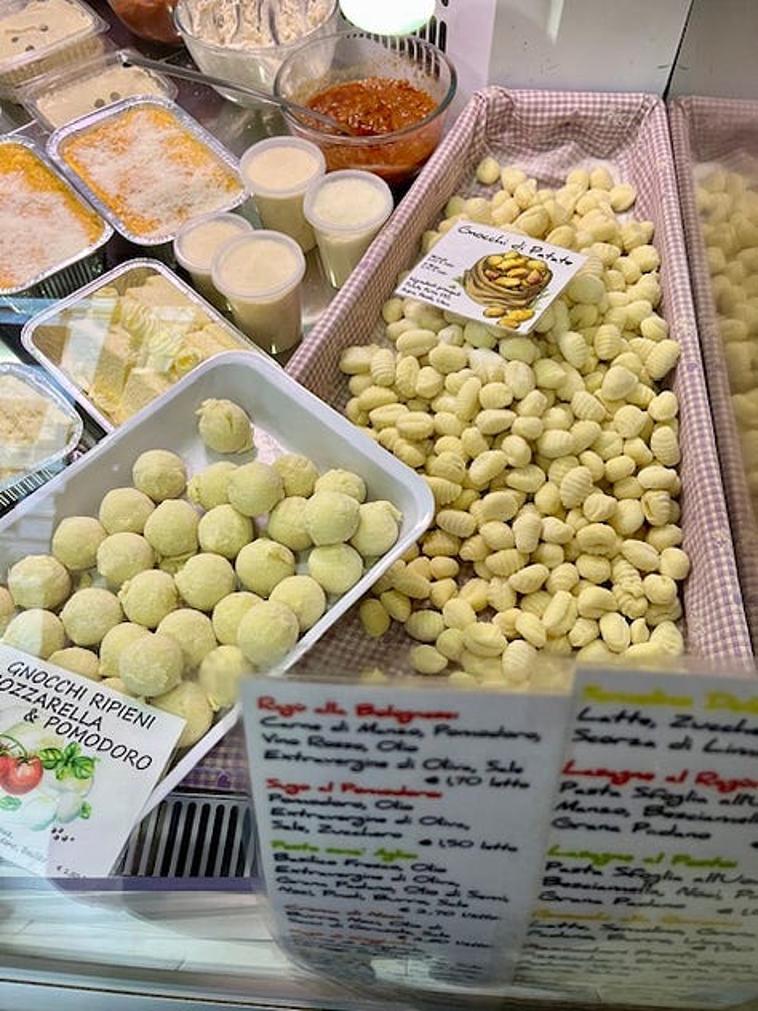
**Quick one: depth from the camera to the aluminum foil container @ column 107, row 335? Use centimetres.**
Close to 104.5 centimetres.

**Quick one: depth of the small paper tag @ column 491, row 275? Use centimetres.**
Close to 105.1 centimetres.

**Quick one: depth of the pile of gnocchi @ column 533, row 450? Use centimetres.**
Close to 102.5 centimetres.

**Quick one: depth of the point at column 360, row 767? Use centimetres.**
Close to 66.4 centimetres.

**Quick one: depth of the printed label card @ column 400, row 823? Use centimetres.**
Close to 68.5 centimetres.

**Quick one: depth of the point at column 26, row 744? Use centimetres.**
Close to 80.1 centimetres.

